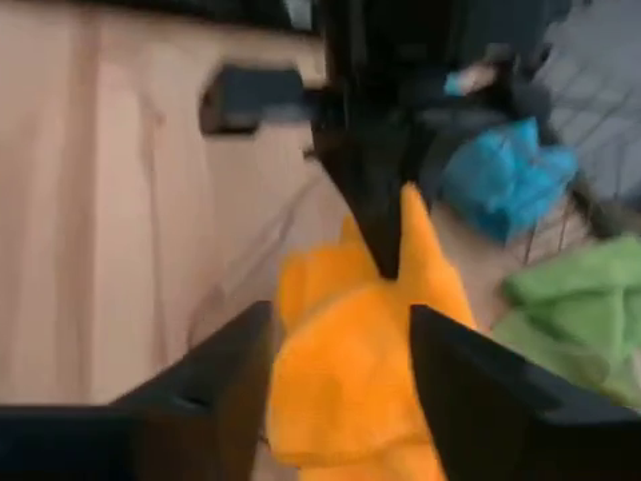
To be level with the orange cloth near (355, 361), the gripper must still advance 10 centimetres.
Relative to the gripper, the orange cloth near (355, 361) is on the right.
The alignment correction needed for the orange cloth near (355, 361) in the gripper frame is 2 centimetres to the right and 9 centimetres down.
